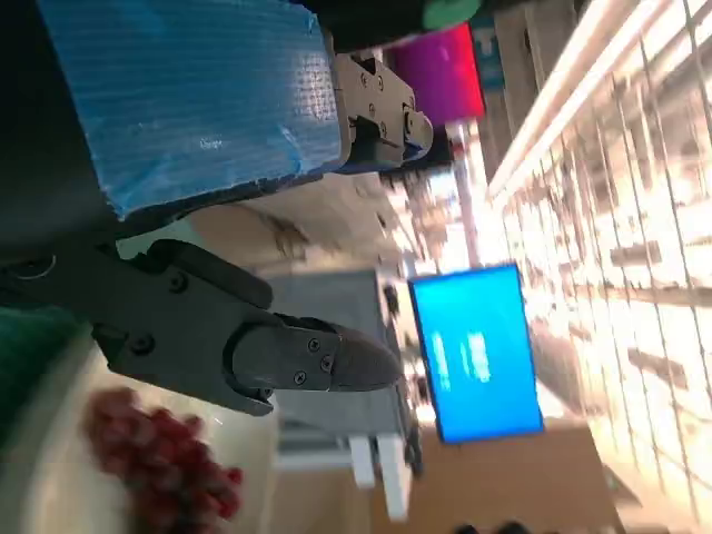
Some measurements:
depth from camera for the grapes 0.27 metres
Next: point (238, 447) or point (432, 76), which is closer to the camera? point (238, 447)
